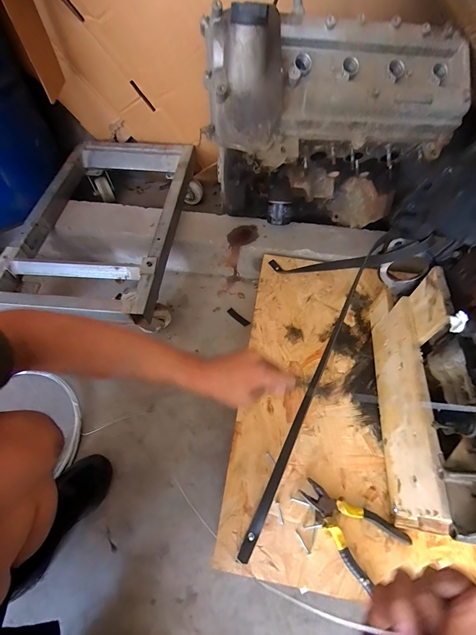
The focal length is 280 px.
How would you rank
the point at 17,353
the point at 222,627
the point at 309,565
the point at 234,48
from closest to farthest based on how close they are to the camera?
1. the point at 17,353
2. the point at 234,48
3. the point at 309,565
4. the point at 222,627

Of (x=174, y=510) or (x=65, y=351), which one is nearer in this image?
(x=65, y=351)

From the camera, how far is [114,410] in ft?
2.449

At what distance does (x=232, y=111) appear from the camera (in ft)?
1.449

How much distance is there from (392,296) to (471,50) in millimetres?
434

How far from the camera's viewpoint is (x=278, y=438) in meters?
0.587

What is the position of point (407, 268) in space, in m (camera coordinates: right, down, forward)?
(0.464, -0.134, 0.775)

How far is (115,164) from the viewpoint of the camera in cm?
100.1

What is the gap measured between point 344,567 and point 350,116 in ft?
2.505

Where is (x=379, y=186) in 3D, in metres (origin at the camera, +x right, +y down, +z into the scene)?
(0.364, -0.338, 0.728)

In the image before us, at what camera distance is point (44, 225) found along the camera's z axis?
85.3 centimetres

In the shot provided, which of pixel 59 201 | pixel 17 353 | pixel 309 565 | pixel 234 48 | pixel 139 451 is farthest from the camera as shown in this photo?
pixel 59 201

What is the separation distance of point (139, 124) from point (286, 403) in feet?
3.528

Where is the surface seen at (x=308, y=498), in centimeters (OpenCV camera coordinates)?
(13.0, 33.5, 52.3)

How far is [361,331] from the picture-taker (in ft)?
2.348

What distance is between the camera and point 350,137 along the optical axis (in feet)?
1.709

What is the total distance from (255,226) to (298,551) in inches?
31.20

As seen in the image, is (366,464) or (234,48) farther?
(366,464)

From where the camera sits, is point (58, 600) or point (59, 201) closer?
point (58, 600)

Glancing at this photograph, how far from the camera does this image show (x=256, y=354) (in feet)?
1.356

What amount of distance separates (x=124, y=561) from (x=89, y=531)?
9.8 centimetres

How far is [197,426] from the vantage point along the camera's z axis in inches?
28.50

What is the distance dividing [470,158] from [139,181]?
1.198m
